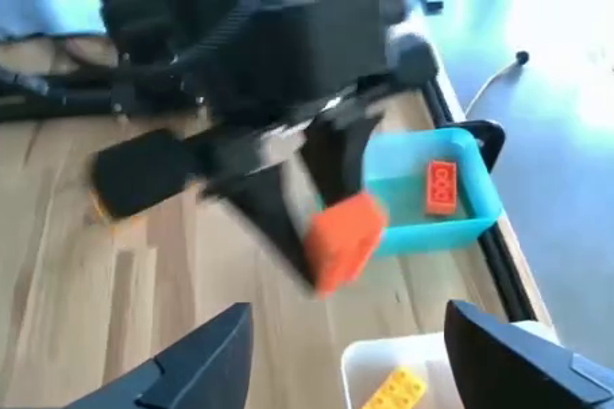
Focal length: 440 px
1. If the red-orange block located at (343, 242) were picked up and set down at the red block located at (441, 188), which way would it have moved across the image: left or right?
Right.
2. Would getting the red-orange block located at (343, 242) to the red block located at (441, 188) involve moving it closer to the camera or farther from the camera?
Farther.
